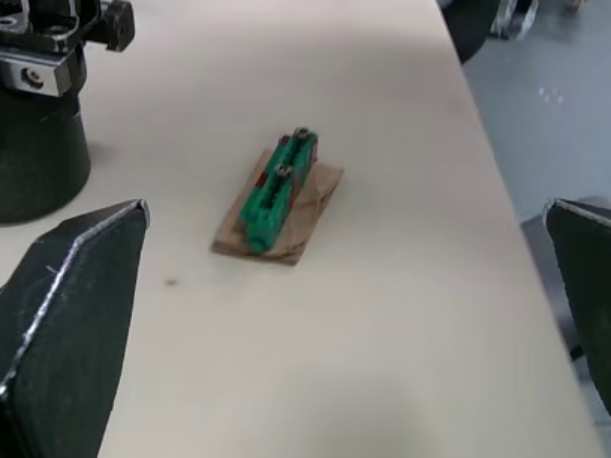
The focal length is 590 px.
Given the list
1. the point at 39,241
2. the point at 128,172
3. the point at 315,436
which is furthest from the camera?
the point at 128,172

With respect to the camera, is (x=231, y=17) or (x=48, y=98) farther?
(x=231, y=17)

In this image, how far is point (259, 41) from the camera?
0.276m

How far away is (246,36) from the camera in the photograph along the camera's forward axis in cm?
27.7

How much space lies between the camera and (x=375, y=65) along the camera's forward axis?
270mm

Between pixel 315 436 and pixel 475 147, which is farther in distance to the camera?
pixel 475 147

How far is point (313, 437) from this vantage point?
0.148m

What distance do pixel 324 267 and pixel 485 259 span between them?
0.173 feet

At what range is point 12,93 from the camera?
0.506ft

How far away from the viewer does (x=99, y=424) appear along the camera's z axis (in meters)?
0.080

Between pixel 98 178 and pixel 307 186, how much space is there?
7.3 centimetres

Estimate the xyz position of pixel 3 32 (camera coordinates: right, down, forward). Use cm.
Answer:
(-7.7, -5.0, 14.5)

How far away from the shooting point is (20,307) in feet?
0.218

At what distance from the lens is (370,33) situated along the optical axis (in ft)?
0.953

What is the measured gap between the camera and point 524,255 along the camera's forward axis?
0.195 metres

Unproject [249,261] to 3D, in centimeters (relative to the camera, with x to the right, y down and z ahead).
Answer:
(-1.8, 1.0, 18.6)

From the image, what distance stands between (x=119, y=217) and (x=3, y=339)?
2.9cm

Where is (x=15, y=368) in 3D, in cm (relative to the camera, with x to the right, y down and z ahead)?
(-2.9, 1.4, 6.0)

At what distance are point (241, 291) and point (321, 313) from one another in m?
0.024

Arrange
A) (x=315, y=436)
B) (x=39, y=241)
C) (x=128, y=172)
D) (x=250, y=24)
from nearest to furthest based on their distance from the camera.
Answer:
1. (x=39, y=241)
2. (x=315, y=436)
3. (x=128, y=172)
4. (x=250, y=24)

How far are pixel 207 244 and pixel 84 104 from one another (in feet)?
0.293

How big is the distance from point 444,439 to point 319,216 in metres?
0.081

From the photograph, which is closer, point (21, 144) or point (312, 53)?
point (21, 144)
